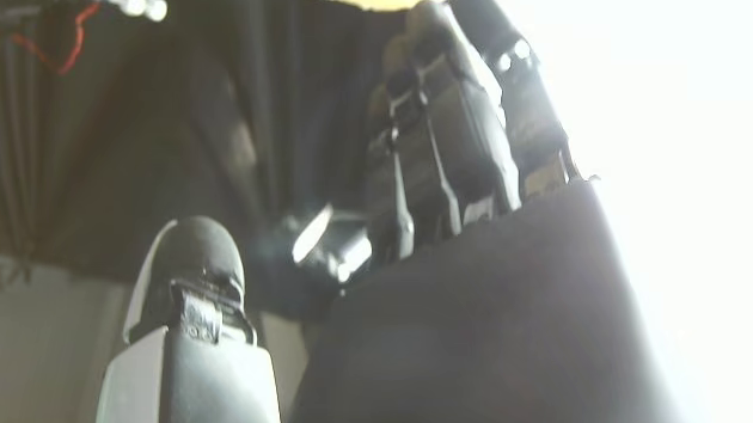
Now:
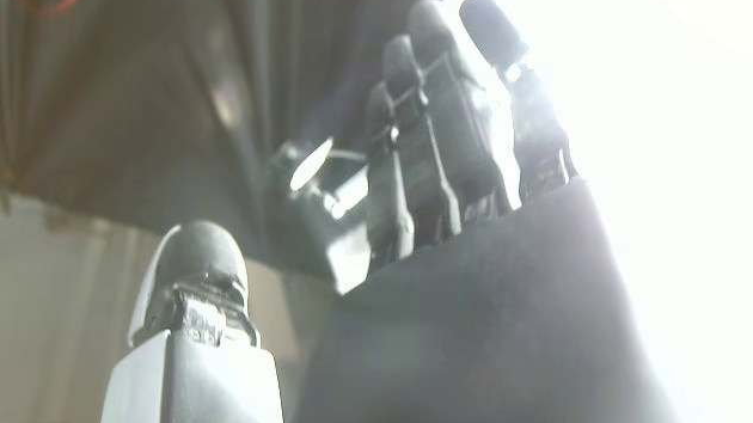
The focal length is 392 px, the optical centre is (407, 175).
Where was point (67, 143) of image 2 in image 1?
[83, 212]
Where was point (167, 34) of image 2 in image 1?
[177, 104]
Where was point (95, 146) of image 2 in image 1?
[109, 213]
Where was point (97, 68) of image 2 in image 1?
[111, 140]
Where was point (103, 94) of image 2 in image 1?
[117, 164]
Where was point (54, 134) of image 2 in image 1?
[71, 203]
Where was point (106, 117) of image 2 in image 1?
[121, 185]
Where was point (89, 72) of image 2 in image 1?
[103, 143]
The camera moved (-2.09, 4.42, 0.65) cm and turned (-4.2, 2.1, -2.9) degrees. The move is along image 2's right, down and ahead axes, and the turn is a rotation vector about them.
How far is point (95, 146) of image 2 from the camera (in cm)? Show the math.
Same point in image 1: (109, 213)
Lens distortion: small
Corrected for the turn = (109, 213) rotated by (4.2, -2.1, 2.9) degrees = (86, 169)
Disparity in y = 169 - 146 = 23 px
Pixels from centre = 169 - 175 = -6 px
Depth = (focal length × move down - pixels from centre × move ahead) / disparity = (392 × 4.42 - (-6) × 0.65) / 23 = (1732.64 - (-3.9)) / 23 = 1736.54 / 23 = 75.5 cm
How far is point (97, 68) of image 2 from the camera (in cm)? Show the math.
Same point in image 1: (111, 140)
Lens distortion: small
Corrected for the turn = (111, 140) rotated by (4.2, -2.1, 2.9) degrees = (87, 93)
Disparity in y = 93 - 68 = 25 px
Pixels from centre = 93 - 175 = -82 px
Depth = (focal length × move down - pixels from centre × move ahead) / disparity = (392 × 4.42 - (-82) × 0.65) / 25 = (1732.64 - (-53.3)) / 25 = 1785.94 / 25 = 71.4 cm
